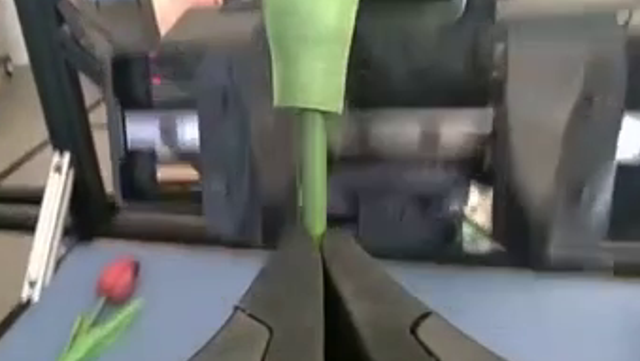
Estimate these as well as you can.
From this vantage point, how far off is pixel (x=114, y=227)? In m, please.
0.672 meters

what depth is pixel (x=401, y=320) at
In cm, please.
7.4 centimeters

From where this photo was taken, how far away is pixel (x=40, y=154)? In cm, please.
291.7 centimeters

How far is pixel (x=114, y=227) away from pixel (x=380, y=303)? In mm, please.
642 millimeters

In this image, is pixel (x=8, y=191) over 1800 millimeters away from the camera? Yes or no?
no

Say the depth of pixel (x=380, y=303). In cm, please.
7.8 centimeters

